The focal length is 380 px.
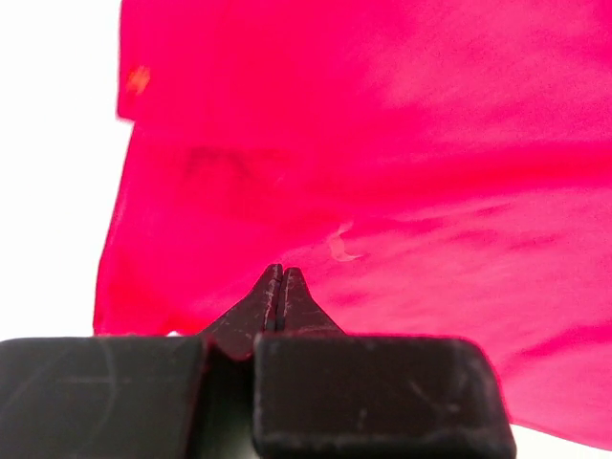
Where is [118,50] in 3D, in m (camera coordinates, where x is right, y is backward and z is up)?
(-0.068, -0.139, 0.069)

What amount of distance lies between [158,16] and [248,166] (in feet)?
0.197

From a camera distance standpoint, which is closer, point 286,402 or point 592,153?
point 286,402

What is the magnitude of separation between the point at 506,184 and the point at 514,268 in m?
0.045

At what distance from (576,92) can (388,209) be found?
0.075m

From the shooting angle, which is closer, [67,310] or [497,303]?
[497,303]

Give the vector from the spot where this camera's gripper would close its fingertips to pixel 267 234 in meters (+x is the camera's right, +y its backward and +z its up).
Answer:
(-0.009, -0.017, 0.016)

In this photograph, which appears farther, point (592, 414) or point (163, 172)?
point (592, 414)

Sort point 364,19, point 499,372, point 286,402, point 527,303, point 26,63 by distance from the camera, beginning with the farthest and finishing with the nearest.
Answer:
1. point 499,372
2. point 527,303
3. point 26,63
4. point 364,19
5. point 286,402

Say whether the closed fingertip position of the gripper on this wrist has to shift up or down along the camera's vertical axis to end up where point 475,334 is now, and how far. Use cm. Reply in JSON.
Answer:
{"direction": "down", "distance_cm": 3.5}

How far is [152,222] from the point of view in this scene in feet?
0.554

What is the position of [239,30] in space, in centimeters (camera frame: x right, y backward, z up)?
(-2.0, -12.6, 6.9)

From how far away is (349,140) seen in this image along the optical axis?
5.61 inches

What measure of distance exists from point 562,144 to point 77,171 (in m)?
0.198

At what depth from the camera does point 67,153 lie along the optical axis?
16.3cm

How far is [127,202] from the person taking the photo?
6.58 inches

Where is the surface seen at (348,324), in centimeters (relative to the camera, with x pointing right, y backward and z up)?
(2.6, -19.4, -4.7)

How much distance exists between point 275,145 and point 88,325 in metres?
0.160

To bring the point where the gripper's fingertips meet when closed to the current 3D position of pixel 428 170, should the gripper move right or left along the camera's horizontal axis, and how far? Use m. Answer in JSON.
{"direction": "right", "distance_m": 0.056}

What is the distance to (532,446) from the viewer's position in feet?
0.760

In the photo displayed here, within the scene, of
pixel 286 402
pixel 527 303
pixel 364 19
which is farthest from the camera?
pixel 527 303

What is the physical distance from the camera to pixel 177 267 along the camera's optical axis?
0.180 metres

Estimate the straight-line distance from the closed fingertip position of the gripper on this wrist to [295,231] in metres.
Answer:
0.023

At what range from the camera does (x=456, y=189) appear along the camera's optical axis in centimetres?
14.7

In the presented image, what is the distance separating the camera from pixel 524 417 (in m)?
0.217

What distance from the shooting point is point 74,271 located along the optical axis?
0.646ft

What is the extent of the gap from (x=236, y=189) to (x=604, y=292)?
0.562ft
